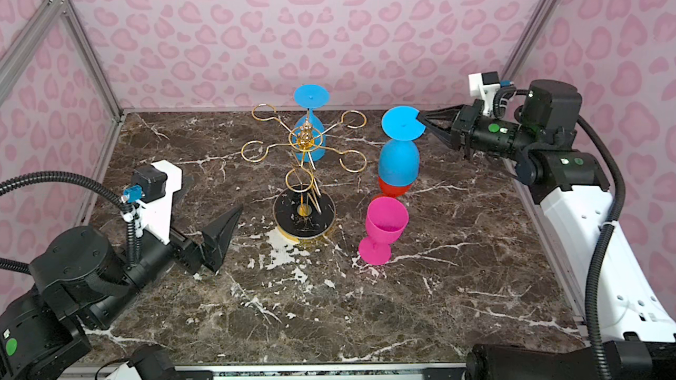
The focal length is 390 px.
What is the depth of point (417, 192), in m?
1.033
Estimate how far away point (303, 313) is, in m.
0.845
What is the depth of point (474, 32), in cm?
106.8
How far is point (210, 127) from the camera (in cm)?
118.6
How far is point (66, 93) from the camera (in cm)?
102.0
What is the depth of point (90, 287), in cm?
37.1
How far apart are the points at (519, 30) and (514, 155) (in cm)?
63.4
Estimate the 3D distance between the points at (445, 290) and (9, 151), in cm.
97.9
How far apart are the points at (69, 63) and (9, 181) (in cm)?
80.1
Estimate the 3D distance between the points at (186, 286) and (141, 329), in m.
0.121
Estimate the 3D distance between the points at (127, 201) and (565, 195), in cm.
51.7
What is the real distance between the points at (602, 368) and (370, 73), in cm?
90.7
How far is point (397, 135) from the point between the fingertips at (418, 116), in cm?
5.3
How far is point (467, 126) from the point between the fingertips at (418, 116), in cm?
10.8
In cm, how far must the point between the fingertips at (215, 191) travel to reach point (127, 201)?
15.4
